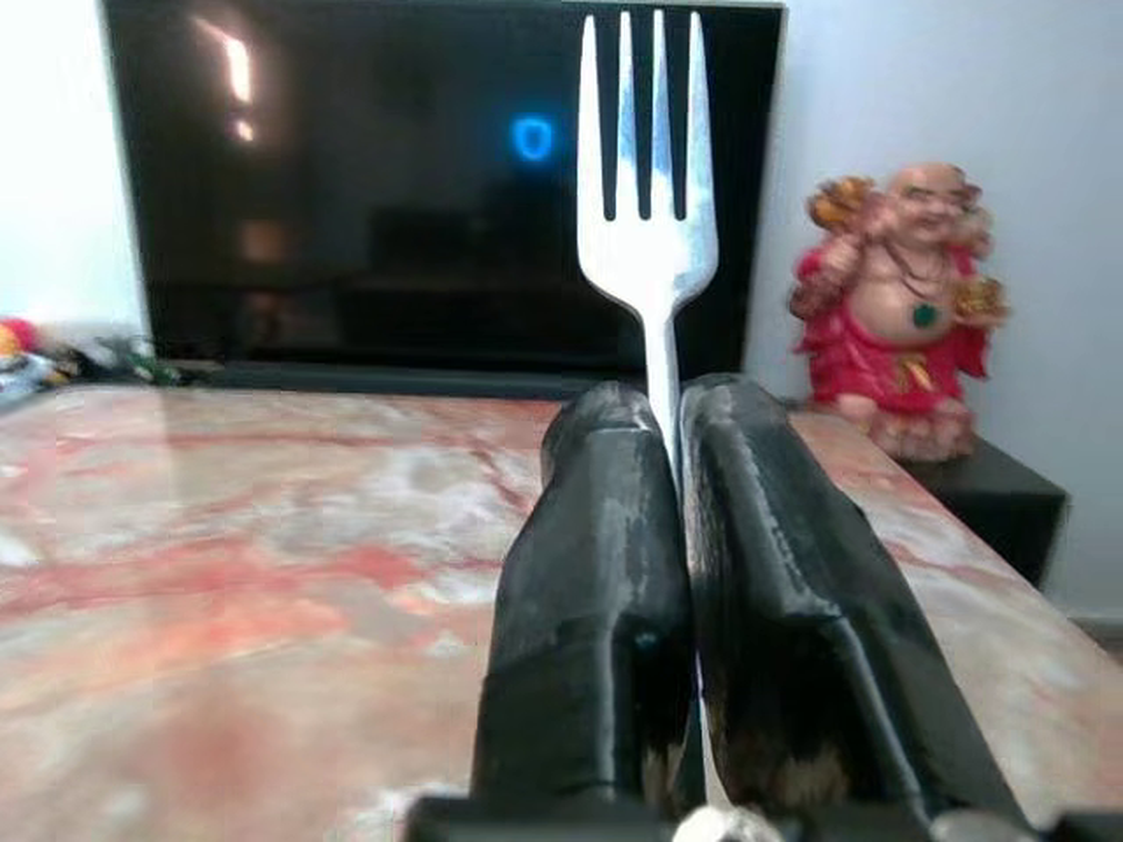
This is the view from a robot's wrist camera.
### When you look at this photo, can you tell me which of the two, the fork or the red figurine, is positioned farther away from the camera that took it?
That would be the red figurine.

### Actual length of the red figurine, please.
Roughly 44.3cm.

